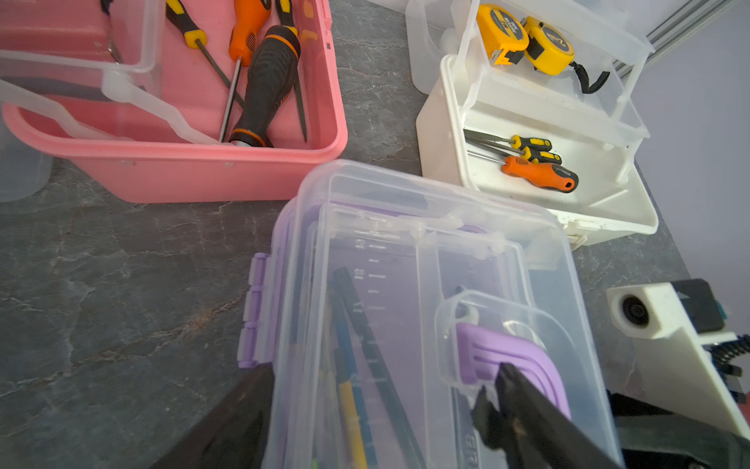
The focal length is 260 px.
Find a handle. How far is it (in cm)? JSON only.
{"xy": [548, 176], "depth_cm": 32.7}
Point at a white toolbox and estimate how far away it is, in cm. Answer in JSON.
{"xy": [610, 196], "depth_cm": 33.5}
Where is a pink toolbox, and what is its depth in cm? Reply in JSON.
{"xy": [154, 168], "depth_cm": 14.4}
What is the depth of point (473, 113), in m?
0.325
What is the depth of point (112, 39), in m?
0.121
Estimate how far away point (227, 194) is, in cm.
19.0
